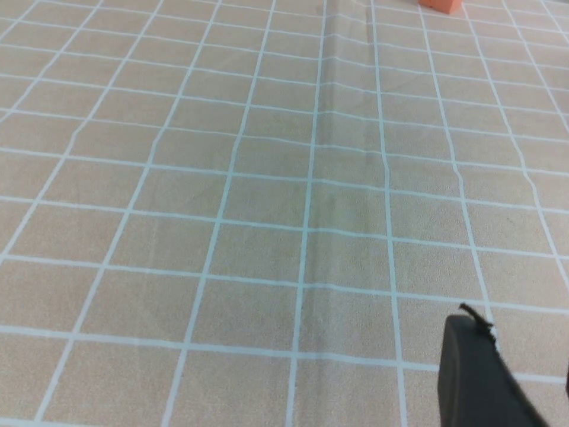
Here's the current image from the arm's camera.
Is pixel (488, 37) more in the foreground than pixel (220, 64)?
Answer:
No.
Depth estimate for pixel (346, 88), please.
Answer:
Approx. 40.4cm.
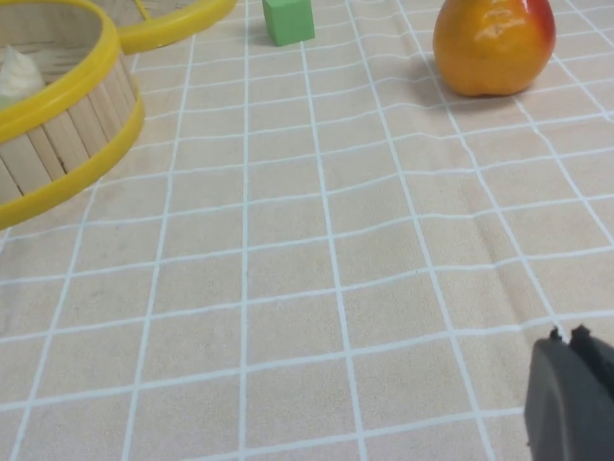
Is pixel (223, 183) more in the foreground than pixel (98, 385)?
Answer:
No.
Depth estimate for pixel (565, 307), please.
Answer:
Approx. 26.3cm.
